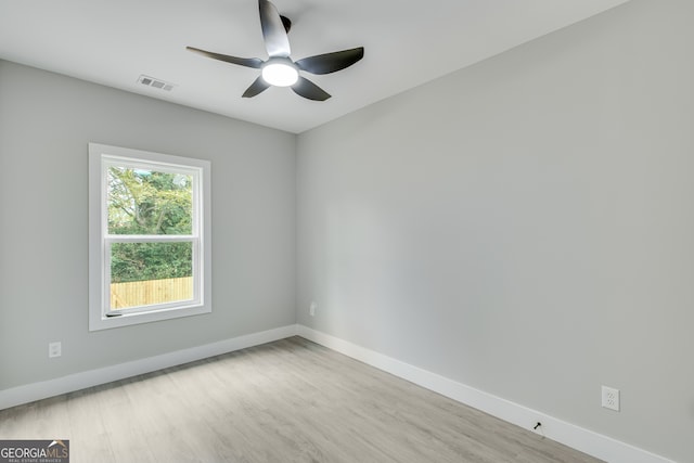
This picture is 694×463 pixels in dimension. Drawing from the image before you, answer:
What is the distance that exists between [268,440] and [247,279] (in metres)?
2.08

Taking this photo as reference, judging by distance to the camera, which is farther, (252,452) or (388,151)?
(388,151)

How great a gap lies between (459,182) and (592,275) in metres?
1.12

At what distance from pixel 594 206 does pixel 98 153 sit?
3.87 meters

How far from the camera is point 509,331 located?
7.95 feet

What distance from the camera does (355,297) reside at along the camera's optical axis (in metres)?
3.66

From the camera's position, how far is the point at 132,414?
98.0 inches

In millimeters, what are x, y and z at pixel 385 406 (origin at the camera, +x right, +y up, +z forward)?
(303, -1373, 2635)

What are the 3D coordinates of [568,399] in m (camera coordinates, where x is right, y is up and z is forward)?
(1.42, -1.08, 2.14)

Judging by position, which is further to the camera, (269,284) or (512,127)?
(269,284)

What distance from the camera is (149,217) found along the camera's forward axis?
3371 mm

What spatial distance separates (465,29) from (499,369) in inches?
93.9

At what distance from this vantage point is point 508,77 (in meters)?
2.44

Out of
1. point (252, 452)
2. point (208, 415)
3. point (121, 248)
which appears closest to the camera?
point (252, 452)

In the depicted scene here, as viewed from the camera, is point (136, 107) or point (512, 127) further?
point (136, 107)

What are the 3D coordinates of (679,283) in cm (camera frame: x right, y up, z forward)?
(176, -28, 177)

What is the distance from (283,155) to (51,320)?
2852 millimetres

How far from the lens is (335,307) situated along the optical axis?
3.90m

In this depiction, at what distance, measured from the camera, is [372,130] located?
137 inches

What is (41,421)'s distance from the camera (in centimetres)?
238

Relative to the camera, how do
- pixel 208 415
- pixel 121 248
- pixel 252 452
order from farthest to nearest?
pixel 121 248
pixel 208 415
pixel 252 452

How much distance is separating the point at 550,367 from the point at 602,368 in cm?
29

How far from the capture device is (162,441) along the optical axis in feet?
7.14
